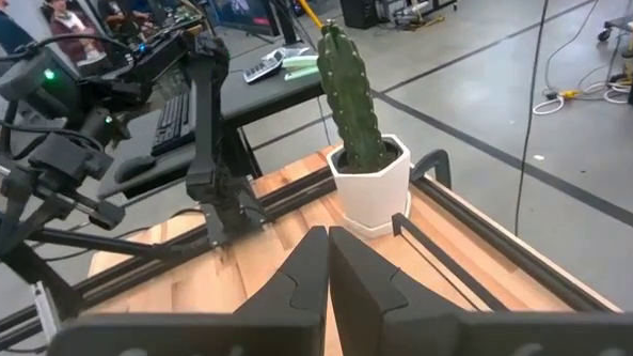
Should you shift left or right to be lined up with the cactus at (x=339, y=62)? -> Right
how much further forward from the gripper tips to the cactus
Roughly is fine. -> Around 42 cm
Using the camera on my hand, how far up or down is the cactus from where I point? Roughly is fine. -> Up: 4 cm
